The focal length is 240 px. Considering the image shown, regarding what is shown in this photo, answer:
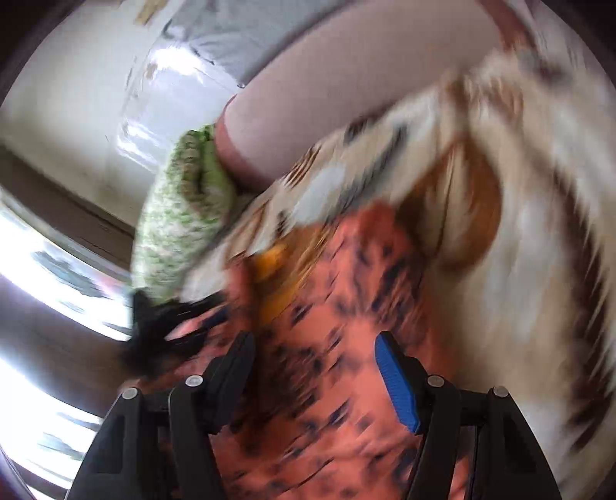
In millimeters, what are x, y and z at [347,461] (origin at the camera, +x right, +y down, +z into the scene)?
(26, 140, 131)

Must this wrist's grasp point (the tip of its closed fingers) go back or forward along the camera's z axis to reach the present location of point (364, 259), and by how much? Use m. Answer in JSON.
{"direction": "forward", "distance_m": 0.044}

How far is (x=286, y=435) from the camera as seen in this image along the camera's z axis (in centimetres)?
17.7

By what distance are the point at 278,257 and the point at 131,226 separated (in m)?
1.22

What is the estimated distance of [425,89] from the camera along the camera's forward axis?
0.29m

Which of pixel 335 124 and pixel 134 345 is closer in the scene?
pixel 134 345

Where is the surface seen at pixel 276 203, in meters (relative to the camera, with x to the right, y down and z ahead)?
(-0.065, -0.123, 0.415)

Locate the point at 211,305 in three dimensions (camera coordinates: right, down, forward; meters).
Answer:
(-0.138, 0.047, 0.301)

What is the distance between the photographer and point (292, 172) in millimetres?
428

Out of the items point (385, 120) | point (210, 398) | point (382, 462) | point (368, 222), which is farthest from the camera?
point (385, 120)

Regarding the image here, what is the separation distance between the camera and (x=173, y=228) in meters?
0.49

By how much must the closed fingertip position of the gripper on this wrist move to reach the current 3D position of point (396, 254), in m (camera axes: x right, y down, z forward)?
(0.060, -0.049, 0.035)

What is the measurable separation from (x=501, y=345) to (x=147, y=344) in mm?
357

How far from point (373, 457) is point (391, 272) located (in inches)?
5.22

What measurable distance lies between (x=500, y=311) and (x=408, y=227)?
115 millimetres

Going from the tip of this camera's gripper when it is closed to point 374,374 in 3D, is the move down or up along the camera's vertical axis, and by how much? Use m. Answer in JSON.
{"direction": "down", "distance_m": 0.034}

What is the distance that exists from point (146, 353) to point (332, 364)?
0.766ft

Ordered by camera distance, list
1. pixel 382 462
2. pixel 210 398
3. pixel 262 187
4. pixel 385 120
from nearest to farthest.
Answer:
1. pixel 210 398
2. pixel 382 462
3. pixel 385 120
4. pixel 262 187

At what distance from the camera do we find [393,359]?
0.294 feet

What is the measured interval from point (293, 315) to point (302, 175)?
263mm

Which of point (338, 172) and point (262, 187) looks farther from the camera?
point (262, 187)

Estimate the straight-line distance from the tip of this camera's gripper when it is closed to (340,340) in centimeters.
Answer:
6.3

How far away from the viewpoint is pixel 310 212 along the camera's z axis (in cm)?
32.6

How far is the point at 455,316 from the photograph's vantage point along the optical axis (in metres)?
0.14

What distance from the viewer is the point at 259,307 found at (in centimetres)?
28.6

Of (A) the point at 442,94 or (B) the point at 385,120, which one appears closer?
(A) the point at 442,94

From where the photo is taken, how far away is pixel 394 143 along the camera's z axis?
0.872 ft
